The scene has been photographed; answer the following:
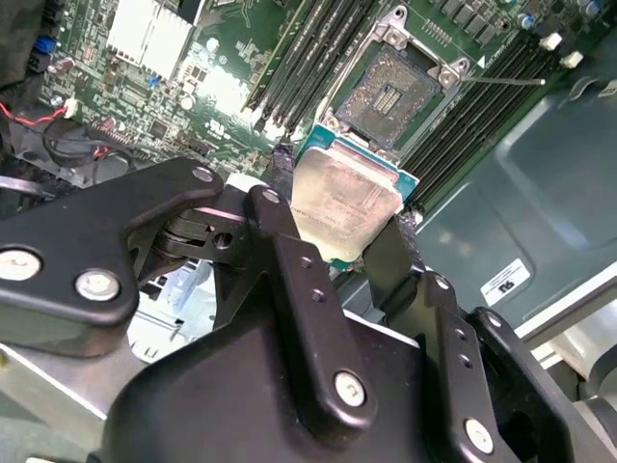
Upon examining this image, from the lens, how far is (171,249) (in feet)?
0.33

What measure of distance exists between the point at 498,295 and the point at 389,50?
0.558ft

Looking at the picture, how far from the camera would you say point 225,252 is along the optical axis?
10.5 centimetres

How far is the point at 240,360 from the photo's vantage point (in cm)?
6.4

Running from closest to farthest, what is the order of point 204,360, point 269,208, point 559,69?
point 204,360, point 269,208, point 559,69

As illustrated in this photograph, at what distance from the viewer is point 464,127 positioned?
281 millimetres

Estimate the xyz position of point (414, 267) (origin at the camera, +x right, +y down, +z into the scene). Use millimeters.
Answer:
(35, 13, 126)

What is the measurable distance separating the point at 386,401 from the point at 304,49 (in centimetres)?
23.7

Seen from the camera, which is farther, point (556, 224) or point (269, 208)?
point (556, 224)

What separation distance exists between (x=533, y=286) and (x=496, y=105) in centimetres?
13.7

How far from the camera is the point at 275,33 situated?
0.25 metres

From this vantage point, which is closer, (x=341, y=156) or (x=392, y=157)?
(x=341, y=156)

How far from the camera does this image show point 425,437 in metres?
0.07

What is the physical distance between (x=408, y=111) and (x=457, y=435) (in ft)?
0.81

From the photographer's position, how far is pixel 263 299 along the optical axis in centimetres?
8.6

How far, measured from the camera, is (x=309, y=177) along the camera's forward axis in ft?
0.46

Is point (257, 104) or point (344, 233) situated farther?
point (257, 104)

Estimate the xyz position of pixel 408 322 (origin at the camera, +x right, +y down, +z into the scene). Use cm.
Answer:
(2.9, 2.7, 11.0)

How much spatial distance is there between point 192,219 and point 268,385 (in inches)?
1.98

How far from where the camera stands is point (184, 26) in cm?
24.4

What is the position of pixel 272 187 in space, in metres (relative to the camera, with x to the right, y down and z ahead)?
(-0.011, -0.013, 0.122)

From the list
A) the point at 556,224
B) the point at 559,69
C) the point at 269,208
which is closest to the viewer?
the point at 269,208

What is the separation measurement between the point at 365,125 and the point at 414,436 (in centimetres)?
24.4
